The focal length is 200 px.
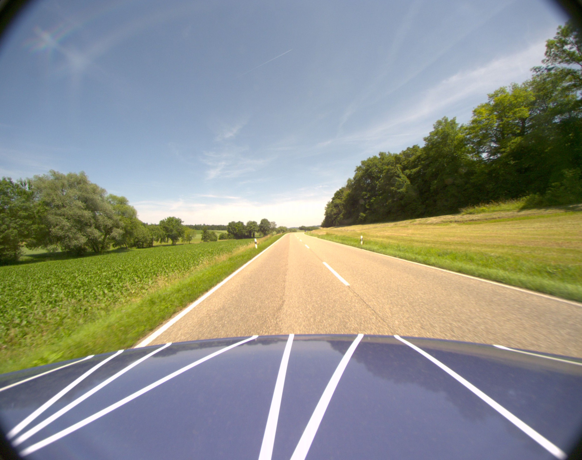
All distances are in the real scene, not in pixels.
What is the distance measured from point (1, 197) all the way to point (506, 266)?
72.2m

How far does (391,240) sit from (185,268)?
57.7 feet

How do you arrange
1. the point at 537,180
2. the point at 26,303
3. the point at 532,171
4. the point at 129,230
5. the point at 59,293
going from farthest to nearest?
the point at 129,230, the point at 532,171, the point at 537,180, the point at 59,293, the point at 26,303

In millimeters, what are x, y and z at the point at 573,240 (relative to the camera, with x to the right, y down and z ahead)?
(12185, 364, 8851)

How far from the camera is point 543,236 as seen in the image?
10.7 metres

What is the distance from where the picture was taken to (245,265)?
993 centimetres

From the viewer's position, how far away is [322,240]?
94.7ft

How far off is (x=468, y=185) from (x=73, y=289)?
47760 mm

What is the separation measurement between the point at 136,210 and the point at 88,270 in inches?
2416

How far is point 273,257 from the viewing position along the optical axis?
502 inches

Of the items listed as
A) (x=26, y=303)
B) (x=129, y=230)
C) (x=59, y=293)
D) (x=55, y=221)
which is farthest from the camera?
(x=129, y=230)

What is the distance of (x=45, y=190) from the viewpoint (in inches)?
1950

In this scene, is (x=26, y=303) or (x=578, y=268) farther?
(x=26, y=303)

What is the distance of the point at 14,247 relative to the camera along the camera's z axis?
4179 cm

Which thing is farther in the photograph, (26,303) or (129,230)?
(129,230)

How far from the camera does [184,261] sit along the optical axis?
21.5m

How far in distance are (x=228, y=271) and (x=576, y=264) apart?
11220 millimetres

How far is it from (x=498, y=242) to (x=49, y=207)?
81.0m

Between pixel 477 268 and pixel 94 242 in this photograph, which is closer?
pixel 477 268

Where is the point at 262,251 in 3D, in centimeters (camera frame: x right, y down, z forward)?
(-229, 152, 1592)

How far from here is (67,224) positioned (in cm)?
4941

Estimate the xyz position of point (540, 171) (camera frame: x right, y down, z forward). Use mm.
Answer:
(31914, -7816, 26220)

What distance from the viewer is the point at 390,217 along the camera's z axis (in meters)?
53.1
